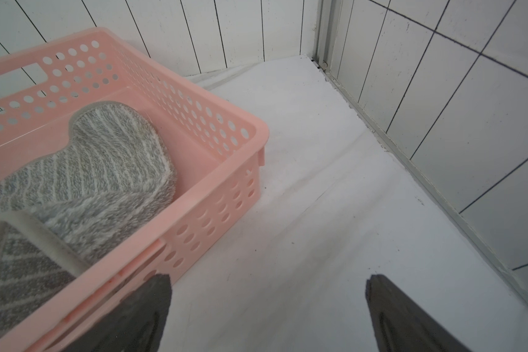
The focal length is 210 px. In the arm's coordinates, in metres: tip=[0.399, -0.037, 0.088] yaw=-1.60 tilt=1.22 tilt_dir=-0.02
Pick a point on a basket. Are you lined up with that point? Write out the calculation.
Basket: pixel (212, 212)
Where the gripper would land if lowered vertically: (276, 317)
Error right in the image ≈ -0.045 m
Error up in the image ≈ 0.052 m
Image right, in the arm's axes = (cos(yaw), sin(yaw)) = (cos(-1.60), sin(-1.60)) = (-0.029, -1.000)
Image up, in the arm's axes = (-sin(yaw), cos(yaw)) = (1.000, -0.029)
Move = error right * image right + error up * image up = -0.045 * (-0.029, -1.000) + 0.052 * (1.000, -0.029) = (0.053, 0.043) m
Target = tip + move = (0.399, -0.037) + (0.053, 0.043) = (0.452, 0.006) m
Distance to move = sqrt(0.053^2 + 0.043^2) = 0.068 m
Lined up (within 0.02 m)? 0.068 >= 0.02, so no
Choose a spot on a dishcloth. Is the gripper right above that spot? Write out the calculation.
Dishcloth: pixel (87, 170)
Where the gripper would land if lowered vertically: (276, 317)
Error right in the image ≈ -0.207 m
Error up in the image ≈ 0.124 m
Image right, in the arm's axes = (cos(yaw), sin(yaw)) = (cos(-1.60), sin(-1.60)) = (-0.029, -1.000)
Image up, in the arm's axes = (-sin(yaw), cos(yaw)) = (1.000, -0.029)
Move = error right * image right + error up * image up = -0.207 * (-0.029, -1.000) + 0.124 * (1.000, -0.029) = (0.130, 0.203) m
Target = tip + move = (0.399, -0.037) + (0.130, 0.203) = (0.529, 0.166) m
Distance to move = sqrt(0.130^2 + 0.203^2) = 0.241 m
Lined up (within 0.02 m)? 0.241 >= 0.02, so no
